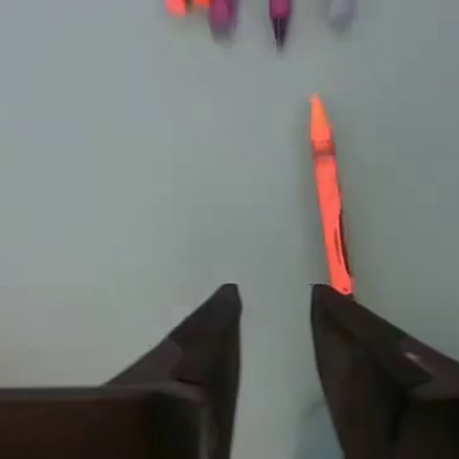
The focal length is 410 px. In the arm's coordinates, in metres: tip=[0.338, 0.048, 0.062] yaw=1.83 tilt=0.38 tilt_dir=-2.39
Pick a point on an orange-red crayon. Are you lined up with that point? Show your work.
Orange-red crayon: at (328, 198)
Going straight down, the gripper lands at: (290, 276)
Error right in the image ~ 0.016 m
Error up in the image ~ 0.032 m
Image right, in the arm's axes = (cos(yaw), sin(yaw)) = (cos(1.83), sin(1.83)) = (-0.256, 0.967)
Image up, in the arm's axes = (-sin(yaw), cos(yaw)) = (-0.967, -0.256)
Move = error right * image right + error up * image up = 0.016 * (-0.256, 0.967) + 0.032 * (-0.967, -0.256) = (-0.035, 0.007) m
Goal = tip + move = (0.338, 0.048) + (-0.035, 0.007) = (0.303, 0.055) m
Distance to move = sqrt((-0.035)**2 + 0.007**2) = 0.036 m
Lined up (within 0.02 m)? 0.036 >= 0.02, so no
